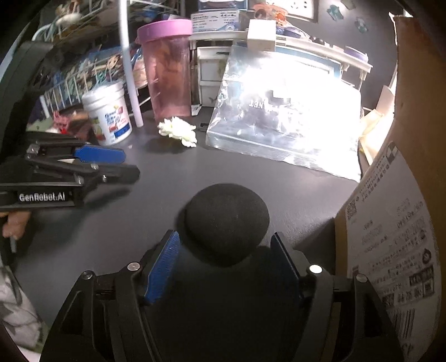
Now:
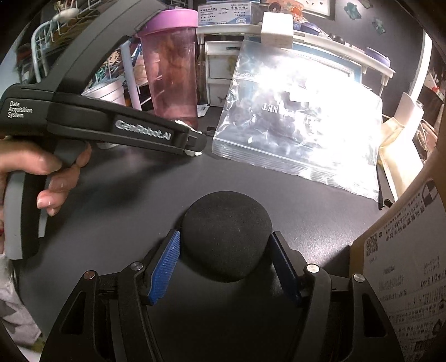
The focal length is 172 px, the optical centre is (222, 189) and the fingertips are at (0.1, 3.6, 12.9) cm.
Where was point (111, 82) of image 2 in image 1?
[111, 85]
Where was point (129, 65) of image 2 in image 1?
[129, 68]
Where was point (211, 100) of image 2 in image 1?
[203, 101]
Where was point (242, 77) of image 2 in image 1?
[231, 78]
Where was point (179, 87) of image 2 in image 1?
[175, 88]
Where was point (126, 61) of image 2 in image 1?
[126, 65]
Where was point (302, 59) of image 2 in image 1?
[285, 60]
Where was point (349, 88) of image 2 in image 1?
[328, 84]
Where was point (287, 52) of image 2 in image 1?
[270, 54]
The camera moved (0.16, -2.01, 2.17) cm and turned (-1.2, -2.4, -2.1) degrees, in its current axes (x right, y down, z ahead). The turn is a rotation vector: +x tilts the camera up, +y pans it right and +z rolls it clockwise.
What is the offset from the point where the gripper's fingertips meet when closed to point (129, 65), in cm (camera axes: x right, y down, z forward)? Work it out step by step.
Same point in image 1: (129, 68)
Lens distortion: large, but it has little effect on this depth
Corrected for the turn = (129, 68) rotated by (1.2, 2.4, 2.1) degrees = (141, 62)
Parallax in x = 141 - 129 = 12 px
Pixels from centre = 141 - 222 = -81 px
Depth = (focal length · move right - pixels from centre · move ahead) / parallax = (172 · 0.16 - (-81) · 2.17) / 12 = (27.52 - (-175.77)) / 12 = 203.29 / 12 = 16.9 cm
Right of the camera ≈ -13.2 cm
Down from the camera ≈ -17.8 cm
Offset = (right, down, depth) - fingertips = (-13.2, -17.8, 16.9) - (0.1, 3.6, 12.9) = (-13.3, -21.4, 4.0) cm
Between the fingers? no
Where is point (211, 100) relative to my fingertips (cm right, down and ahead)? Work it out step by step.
Same point in image 1: (203, 101)
Lens distortion: too large to triangulate
Depth by eye ≈ 28.0 cm
Right of the camera ≈ -1.9 cm
Down from the camera ≈ -16.0 cm
Offset = (right, down, depth) - fingertips = (-1.9, -16.0, 28.0) - (0.1, 3.6, 12.9) = (-2.0, -19.6, 15.1) cm
Between the fingers? no
